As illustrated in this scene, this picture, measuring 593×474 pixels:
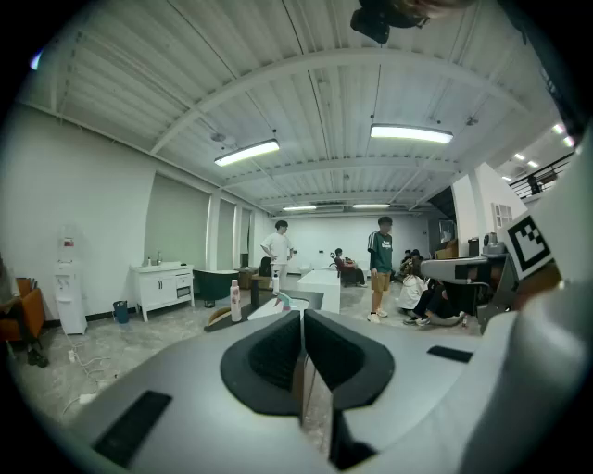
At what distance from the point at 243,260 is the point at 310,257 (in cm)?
255.4

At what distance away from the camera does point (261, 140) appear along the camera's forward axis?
75.88 inches

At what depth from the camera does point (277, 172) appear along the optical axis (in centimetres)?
277.5

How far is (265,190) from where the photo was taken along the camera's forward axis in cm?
400.9

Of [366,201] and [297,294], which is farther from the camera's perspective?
[366,201]

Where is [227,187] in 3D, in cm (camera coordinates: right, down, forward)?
(-179.8, -127.8, 324.4)

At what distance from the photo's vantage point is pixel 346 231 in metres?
5.118

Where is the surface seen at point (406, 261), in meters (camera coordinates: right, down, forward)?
(3.622, 0.812, 3.963)

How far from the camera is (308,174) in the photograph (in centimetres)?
306.5

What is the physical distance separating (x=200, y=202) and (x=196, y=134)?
175.2cm

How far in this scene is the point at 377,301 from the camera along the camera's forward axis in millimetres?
2010

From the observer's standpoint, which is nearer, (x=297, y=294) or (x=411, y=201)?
(x=297, y=294)

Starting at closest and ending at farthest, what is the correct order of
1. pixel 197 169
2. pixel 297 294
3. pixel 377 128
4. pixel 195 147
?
pixel 297 294
pixel 377 128
pixel 195 147
pixel 197 169

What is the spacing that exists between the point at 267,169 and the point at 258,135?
103.1cm

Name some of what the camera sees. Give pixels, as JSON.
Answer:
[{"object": "spray bottle", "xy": [284, 303]}]

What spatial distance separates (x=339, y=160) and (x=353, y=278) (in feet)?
11.081

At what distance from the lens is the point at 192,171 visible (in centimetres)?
233.8

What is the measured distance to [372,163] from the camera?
219.4 cm
